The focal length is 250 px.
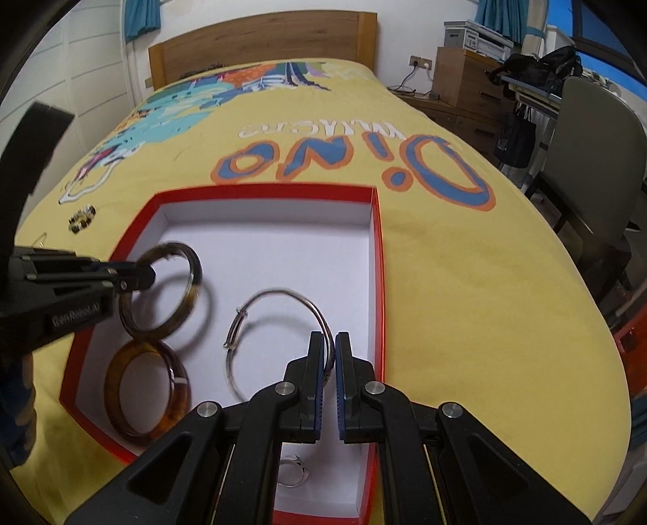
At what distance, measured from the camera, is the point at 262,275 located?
176mm

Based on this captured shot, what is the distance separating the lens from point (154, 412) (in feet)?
0.364

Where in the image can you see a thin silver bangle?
(275, 294)

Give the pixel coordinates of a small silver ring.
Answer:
[292, 473]

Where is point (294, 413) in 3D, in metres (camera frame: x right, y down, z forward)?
(-0.011, 0.044, 0.070)

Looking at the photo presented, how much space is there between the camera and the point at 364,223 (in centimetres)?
19.6

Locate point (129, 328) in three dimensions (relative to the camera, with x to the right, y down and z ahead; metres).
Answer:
(-0.135, 0.036, 0.125)

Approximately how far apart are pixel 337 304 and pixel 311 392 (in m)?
0.087

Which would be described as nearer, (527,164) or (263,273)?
(263,273)

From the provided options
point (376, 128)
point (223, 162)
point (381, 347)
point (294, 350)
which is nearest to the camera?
point (381, 347)

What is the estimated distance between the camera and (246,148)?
12.13 inches

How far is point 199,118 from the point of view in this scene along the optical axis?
0.497 m

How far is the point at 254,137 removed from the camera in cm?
33.8

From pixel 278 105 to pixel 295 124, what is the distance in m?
0.215

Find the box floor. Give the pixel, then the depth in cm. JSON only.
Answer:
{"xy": [263, 249], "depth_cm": 19.2}

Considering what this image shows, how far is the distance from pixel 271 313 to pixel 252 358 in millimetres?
33

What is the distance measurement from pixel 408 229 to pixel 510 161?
1525mm

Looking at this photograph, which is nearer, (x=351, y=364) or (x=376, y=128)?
(x=351, y=364)

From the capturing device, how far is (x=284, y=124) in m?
0.388

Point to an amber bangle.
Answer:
(177,387)

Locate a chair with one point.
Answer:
(595, 161)

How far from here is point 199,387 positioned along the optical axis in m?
0.126
